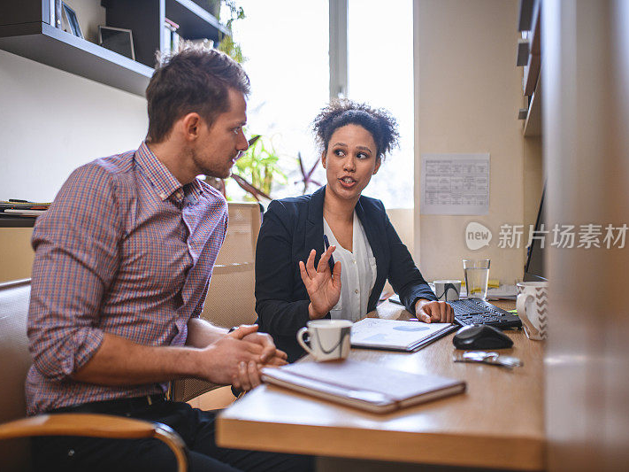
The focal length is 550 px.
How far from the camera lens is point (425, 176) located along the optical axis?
251cm

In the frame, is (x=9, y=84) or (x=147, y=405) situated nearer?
(x=147, y=405)

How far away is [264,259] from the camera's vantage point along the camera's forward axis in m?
1.62

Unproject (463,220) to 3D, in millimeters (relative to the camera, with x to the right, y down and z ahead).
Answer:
(673, -68, 2485)

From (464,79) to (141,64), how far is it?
1.48 metres

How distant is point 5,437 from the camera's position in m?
0.78

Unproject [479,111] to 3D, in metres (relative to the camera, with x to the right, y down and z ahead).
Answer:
(0.74, -0.56, 2.48)

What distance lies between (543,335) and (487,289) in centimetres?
98

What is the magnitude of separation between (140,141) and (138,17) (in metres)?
0.60

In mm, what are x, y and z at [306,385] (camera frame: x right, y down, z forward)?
(-11, 196, 717)

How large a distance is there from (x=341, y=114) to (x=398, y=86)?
4.24ft

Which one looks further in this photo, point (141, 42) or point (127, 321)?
point (141, 42)

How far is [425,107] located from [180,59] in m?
1.40

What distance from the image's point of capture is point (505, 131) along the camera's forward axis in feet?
8.06

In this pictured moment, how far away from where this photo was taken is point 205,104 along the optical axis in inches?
53.6

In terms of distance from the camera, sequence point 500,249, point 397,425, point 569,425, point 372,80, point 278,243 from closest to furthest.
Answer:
1. point 569,425
2. point 397,425
3. point 278,243
4. point 500,249
5. point 372,80

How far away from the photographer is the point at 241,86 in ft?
4.70

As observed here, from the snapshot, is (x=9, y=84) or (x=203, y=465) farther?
(x=9, y=84)

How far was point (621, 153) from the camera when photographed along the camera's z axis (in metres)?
0.44

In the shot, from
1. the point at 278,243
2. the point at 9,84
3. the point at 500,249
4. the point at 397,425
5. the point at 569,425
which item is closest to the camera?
the point at 569,425

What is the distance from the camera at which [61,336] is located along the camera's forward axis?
3.11 ft

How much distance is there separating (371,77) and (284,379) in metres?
2.74

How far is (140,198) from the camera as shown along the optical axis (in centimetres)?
119
